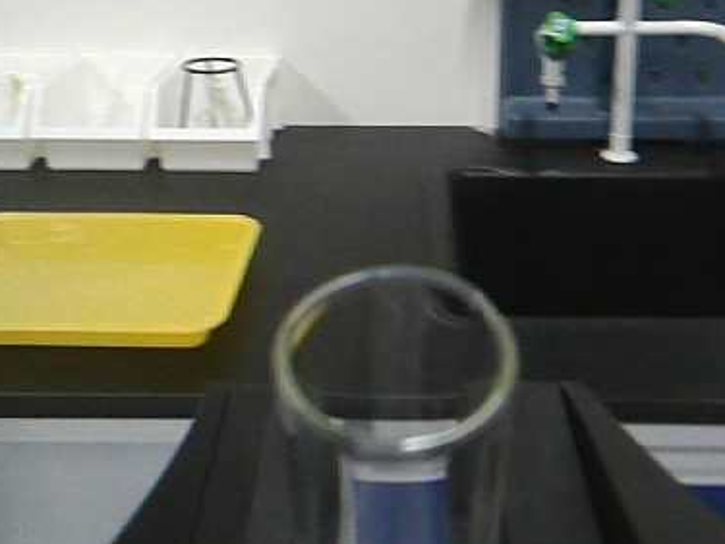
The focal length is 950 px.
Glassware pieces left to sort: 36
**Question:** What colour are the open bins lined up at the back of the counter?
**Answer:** White

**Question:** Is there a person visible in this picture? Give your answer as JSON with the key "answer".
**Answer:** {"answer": "no"}

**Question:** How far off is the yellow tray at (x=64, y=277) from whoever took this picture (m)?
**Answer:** 1.03

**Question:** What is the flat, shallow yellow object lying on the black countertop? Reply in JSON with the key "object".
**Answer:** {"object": "tray"}

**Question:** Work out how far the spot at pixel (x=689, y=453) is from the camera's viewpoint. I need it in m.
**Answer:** 0.85

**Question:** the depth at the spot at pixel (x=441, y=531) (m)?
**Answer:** 0.10

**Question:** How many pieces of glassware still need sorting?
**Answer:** 36 pieces

